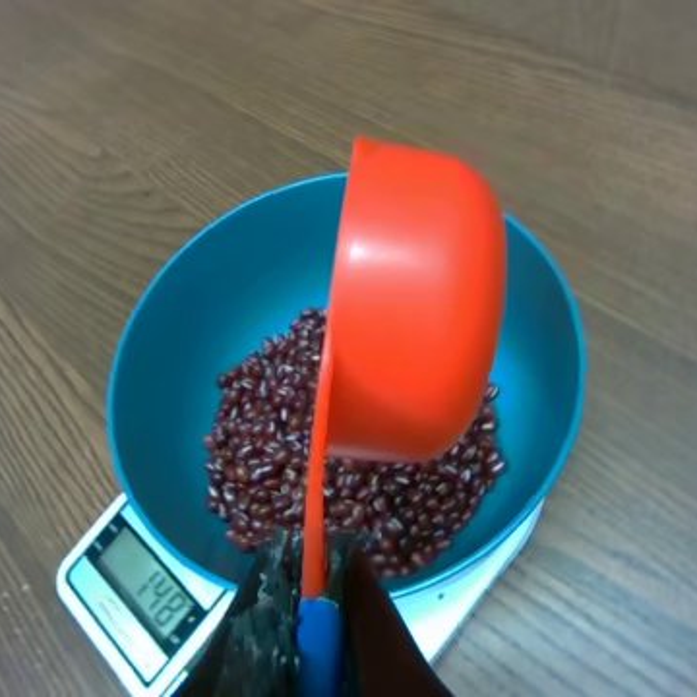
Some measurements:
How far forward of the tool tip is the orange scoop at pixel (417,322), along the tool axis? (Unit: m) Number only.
0.012

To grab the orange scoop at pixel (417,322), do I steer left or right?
right

